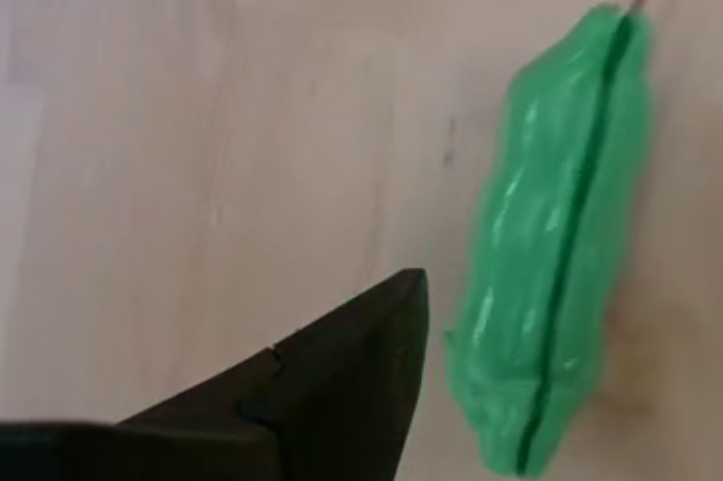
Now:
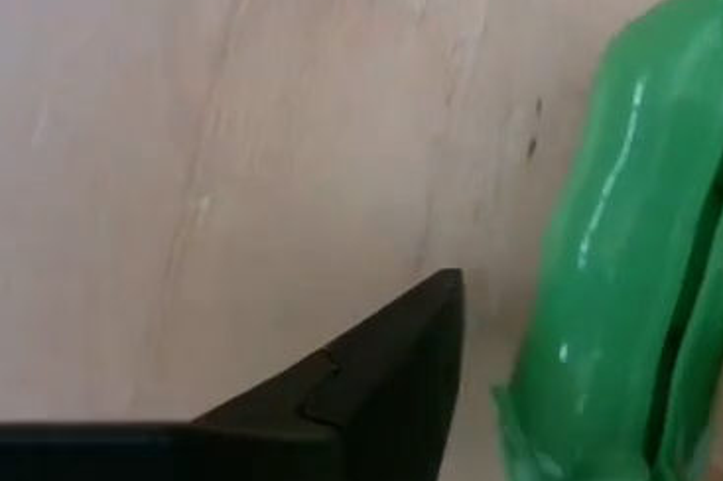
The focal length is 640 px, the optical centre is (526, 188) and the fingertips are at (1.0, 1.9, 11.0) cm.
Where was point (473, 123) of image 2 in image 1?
[403, 141]
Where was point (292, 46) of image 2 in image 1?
[269, 95]
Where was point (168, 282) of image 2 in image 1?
[190, 276]
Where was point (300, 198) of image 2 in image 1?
[282, 205]
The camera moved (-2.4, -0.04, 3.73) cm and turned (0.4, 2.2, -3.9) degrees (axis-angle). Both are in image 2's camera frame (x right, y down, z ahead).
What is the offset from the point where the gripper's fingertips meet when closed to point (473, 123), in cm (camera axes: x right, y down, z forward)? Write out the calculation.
In image 1: (403, 141)
Lens distortion: small
Corrected for the turn = (403, 141) rotated by (-0.4, -2.2, 3.9) degrees = (381, 136)
Parallax in x = 381 - 473 = -92 px
Pixels from centre = 381 - 526 = -145 px
Depth = (focal length * move right - pixels from centre * move ahead) / parallax = (640 * (-2.4) - (-145) * 3.73) / (-92) = (-1536 - (-540.85)) / (-92) = -995.15 / (-92) = 10.8 cm
Right of the camera = (x - centre x) * depth / focal length = (473 - 526) * 10.8 / 640 = -0.9 cm
Down from the camera = (y - centre y) * depth / focal length = (123 - 188) * 10.8 / 640 = -1.1 cm
From the fingertips = (right, down, depth) - fingertips = (-0.9, -1.1, 10.8) - (1.0, 1.9, 11.0) = (-1.9, -3.0, -0.2) cm
Between the fingers? no
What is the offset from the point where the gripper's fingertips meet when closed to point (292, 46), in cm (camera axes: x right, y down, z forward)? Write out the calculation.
In image 1: (269, 95)
Lens distortion: small
Corrected for the turn = (269, 95) rotated by (-0.4, -2.2, 3.9) degrees = (247, 80)
Parallax in x = 247 - 292 = -45 px
Pixels from centre = 247 - 526 = -279 px
Depth = (focal length * move right - pixels from centre * move ahead) / parallax = (640 * (-2.4) - (-279) * 3.73) / (-45) = (-1536 - (-1040.67)) / (-45) = -495.33 / (-45) = 11.0 cm
Right of the camera = (x - centre x) * depth / focal length = (292 - 526) * 11.0 / 640 = -4.0 cm
Down from the camera = (y - centre y) * depth / focal length = (46 - 188) * 11.0 / 640 = -2.4 cm
From the fingertips = (right, down, depth) - fingertips = (-4.0, -2.4, 11.0) - (1.0, 1.9, 11.0) = (-5.0, -4.3, 0.0) cm
Between the fingers? no
